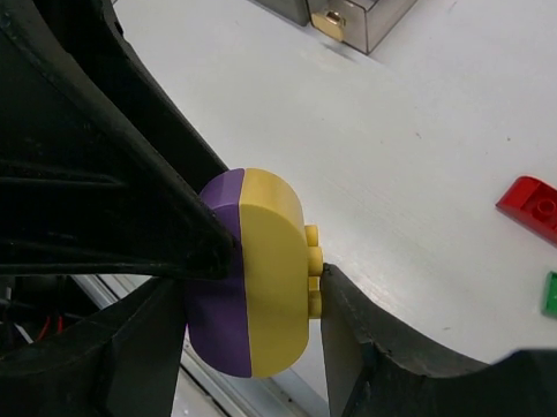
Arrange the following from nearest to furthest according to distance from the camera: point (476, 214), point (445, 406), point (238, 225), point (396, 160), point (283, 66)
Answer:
point (445, 406)
point (238, 225)
point (476, 214)
point (396, 160)
point (283, 66)

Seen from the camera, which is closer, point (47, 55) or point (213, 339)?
point (47, 55)

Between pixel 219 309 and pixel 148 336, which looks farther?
pixel 219 309

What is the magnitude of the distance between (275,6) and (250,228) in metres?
0.445

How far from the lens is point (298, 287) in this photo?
5.30 inches

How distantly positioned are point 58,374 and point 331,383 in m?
0.077

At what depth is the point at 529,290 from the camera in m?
0.360

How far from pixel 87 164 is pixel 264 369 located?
8.4 cm

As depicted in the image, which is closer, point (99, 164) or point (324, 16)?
point (99, 164)

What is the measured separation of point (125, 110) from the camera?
0.508ft

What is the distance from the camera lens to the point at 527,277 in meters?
0.364

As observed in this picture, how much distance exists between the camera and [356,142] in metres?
0.441

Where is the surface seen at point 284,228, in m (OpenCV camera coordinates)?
(0.002, 0.006, 0.129)

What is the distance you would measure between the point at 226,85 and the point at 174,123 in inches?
14.12

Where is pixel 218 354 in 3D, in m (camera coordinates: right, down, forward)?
(-0.019, 0.047, 0.144)

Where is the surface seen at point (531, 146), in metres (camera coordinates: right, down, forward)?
(0.222, -0.054, 0.400)

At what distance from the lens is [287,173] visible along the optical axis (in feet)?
1.463

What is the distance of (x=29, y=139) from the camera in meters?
0.108

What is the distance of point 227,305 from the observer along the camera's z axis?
0.137 metres

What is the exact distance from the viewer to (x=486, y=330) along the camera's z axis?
0.357 meters

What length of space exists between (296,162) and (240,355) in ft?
1.047

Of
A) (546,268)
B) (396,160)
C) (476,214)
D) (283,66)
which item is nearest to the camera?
(546,268)

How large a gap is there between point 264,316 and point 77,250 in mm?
57
